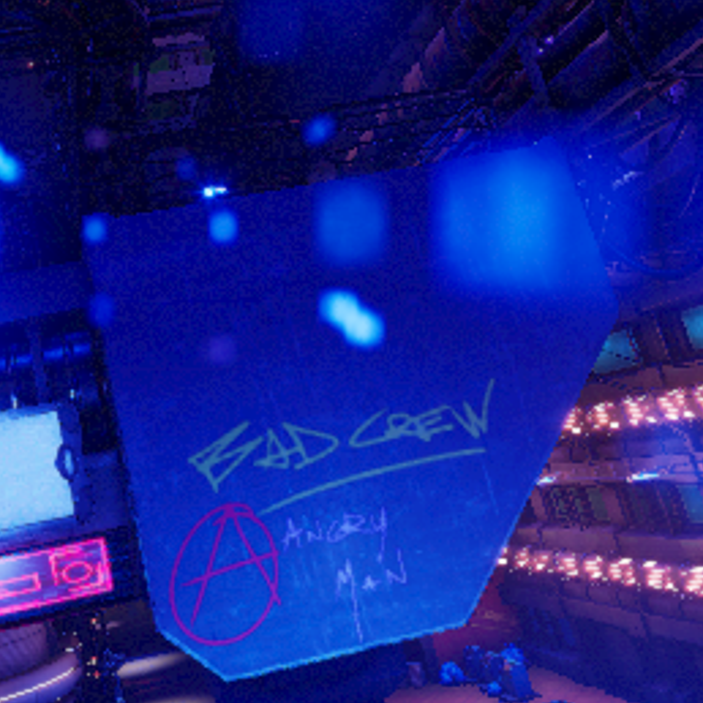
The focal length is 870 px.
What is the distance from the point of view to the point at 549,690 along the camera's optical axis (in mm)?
36106

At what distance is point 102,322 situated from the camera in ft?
37.6

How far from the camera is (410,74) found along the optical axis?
21.4 m

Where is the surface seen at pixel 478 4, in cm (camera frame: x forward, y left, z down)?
(1766, -244, -700)

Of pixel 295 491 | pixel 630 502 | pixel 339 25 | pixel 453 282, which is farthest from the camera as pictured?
pixel 630 502

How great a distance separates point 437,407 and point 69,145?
2141cm

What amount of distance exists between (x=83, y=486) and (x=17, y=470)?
34.0 inches

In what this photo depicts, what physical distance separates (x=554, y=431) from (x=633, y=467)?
707 inches

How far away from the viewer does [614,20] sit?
47.0 ft

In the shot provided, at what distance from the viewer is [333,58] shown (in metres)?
21.6

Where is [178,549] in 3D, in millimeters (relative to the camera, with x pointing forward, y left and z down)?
(11322, 2269, 2465)

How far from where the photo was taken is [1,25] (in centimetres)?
2429

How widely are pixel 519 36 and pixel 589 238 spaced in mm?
4874

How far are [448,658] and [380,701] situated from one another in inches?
1025

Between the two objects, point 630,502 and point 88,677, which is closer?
point 630,502

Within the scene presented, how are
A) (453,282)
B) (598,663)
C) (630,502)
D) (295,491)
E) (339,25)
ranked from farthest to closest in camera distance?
(598,663)
(630,502)
(339,25)
(453,282)
(295,491)

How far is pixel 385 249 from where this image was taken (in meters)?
12.8

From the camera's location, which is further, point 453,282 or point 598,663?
point 598,663

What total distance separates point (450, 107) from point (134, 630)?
187ft

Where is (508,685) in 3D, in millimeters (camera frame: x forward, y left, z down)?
(35772, -5075, 11732)

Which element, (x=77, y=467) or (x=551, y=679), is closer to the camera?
(x=77, y=467)

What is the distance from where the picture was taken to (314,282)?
12.4m

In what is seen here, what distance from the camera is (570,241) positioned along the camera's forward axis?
44.9ft
